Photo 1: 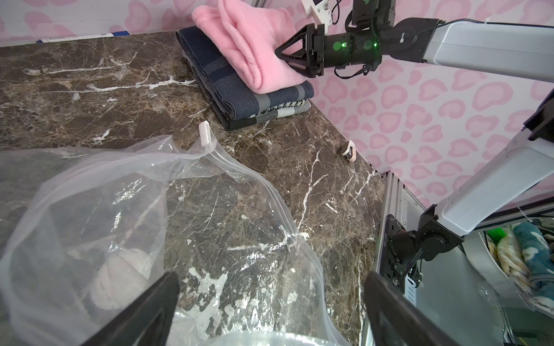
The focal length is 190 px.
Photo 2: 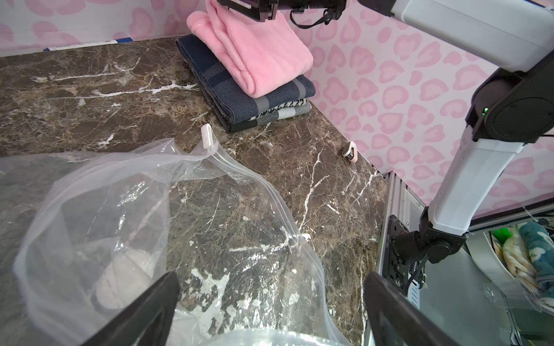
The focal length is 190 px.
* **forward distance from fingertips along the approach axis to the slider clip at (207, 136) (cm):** 18.9
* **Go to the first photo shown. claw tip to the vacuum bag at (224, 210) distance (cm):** 23.8
